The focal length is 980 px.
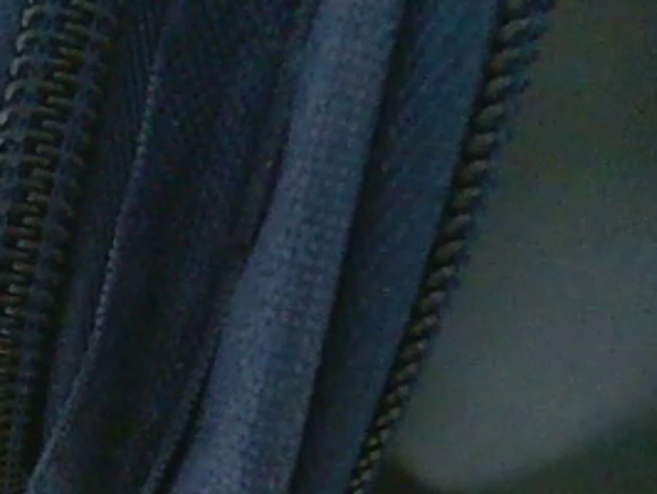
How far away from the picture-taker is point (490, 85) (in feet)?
0.24

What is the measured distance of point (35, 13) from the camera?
76mm

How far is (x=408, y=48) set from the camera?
0.230 feet

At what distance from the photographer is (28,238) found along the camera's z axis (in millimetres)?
80

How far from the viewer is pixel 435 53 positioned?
0.07 meters

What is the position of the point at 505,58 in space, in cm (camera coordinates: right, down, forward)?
(1.2, -1.3, 7.1)

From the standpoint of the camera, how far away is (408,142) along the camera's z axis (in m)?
0.07

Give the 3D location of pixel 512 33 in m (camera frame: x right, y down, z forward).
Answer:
(0.012, -0.015, 0.071)

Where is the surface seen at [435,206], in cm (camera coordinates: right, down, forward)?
(0.7, -0.3, 7.1)

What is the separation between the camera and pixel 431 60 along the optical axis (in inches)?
2.76

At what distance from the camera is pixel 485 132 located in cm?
7.2

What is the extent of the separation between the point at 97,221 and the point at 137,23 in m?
0.02

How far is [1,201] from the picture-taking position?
0.08 m
